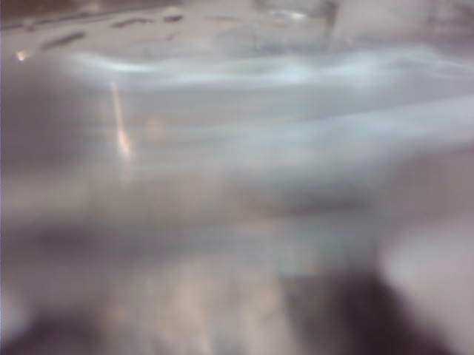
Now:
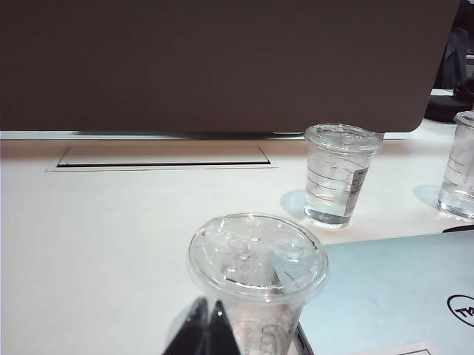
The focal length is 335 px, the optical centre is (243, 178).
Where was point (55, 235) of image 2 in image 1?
out of view
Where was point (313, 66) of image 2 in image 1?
out of view
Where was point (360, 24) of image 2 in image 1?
out of view
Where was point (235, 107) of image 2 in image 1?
out of view
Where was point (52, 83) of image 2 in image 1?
out of view
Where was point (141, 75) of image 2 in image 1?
out of view
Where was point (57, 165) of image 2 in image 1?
out of view
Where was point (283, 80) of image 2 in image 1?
out of view
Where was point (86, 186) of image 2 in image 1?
out of view
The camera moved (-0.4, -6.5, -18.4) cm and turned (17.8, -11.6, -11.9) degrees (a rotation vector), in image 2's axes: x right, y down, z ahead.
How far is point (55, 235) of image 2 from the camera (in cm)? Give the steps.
Match in image 1: out of view, so can't triangulate
Depth by eye ≈ 41.0 cm
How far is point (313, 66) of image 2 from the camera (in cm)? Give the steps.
Match in image 1: out of view, so can't triangulate
Depth by eye ≈ 69.9 cm
